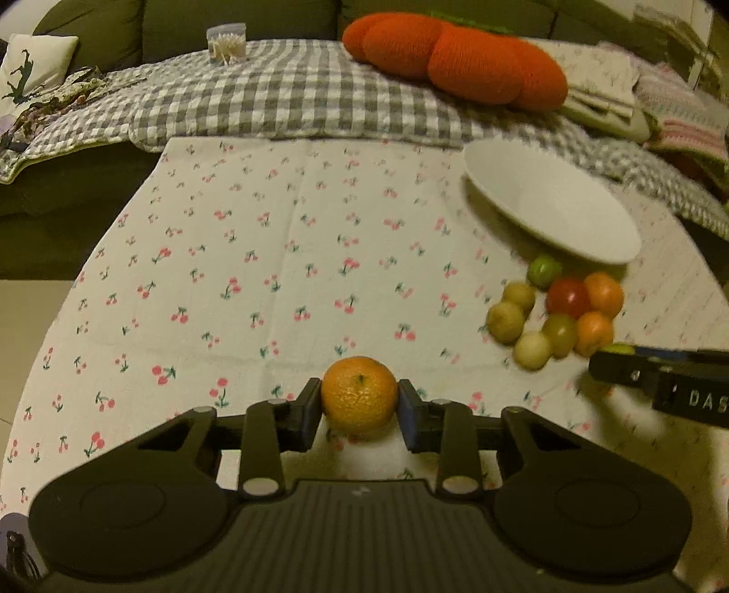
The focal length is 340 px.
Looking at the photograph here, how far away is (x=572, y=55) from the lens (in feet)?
1.61

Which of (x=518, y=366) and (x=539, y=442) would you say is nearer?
(x=539, y=442)

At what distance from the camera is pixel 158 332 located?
0.20 metres

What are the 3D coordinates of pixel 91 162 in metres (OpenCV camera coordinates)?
(-0.403, -0.217, 0.356)

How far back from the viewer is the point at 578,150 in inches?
15.59

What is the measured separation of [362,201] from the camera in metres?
0.30

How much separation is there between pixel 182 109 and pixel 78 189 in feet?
0.79

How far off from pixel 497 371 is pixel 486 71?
360 mm

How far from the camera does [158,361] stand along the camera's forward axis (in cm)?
18.6

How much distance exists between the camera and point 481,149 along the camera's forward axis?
1.075ft

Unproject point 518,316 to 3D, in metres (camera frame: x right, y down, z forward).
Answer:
(0.103, 0.006, 0.203)

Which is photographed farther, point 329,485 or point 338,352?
point 338,352

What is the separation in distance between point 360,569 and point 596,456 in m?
0.06

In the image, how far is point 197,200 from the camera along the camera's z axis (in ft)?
0.95

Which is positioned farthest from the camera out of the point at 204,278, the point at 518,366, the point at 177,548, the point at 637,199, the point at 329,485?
the point at 637,199

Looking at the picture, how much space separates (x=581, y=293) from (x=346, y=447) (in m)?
0.20

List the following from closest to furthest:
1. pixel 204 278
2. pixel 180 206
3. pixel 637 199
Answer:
1. pixel 204 278
2. pixel 180 206
3. pixel 637 199

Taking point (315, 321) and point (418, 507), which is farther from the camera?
point (315, 321)

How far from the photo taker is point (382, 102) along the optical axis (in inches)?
14.38

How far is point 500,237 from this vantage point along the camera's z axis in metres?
0.29

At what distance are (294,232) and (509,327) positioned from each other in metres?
0.18

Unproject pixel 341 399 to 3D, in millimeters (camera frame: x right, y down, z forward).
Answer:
(-7, 38, 135)

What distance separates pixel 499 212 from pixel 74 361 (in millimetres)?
391
